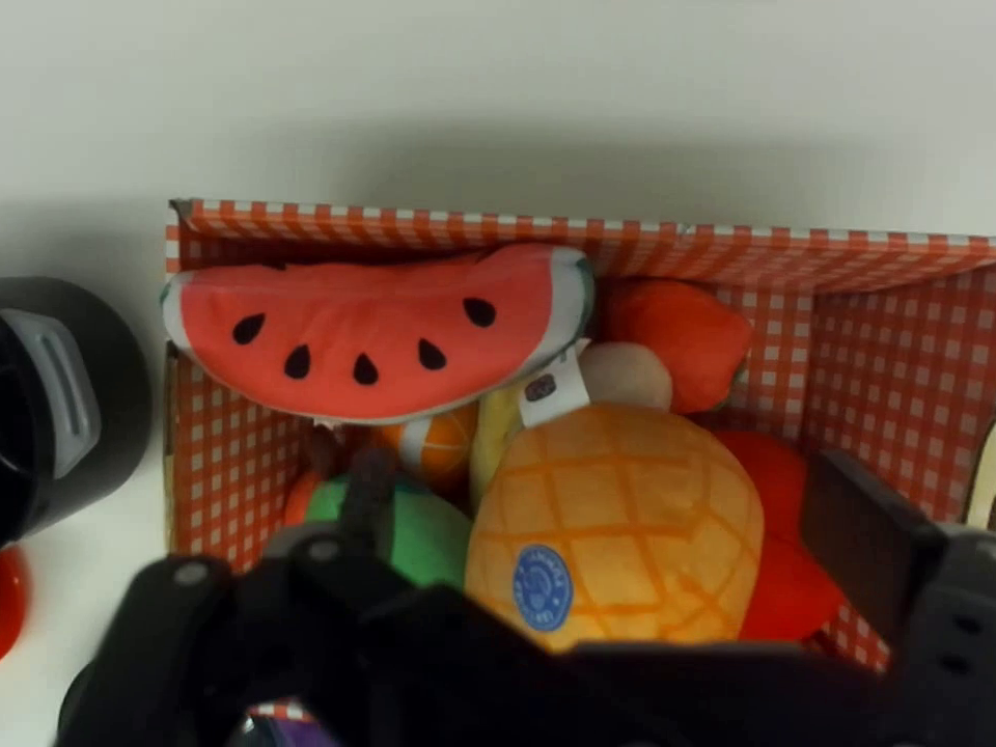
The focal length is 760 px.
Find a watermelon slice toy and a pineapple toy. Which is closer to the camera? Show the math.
Watermelon slice toy: pixel (355, 343), depth ≈ 24.3 cm
Pineapple toy: pixel (617, 530), depth ≈ 18.4 cm
Depths: 18.4 < 24.3
Closer to the camera: pineapple toy
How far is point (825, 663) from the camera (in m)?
0.09
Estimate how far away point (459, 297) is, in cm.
23.3
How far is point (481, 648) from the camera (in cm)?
8.7
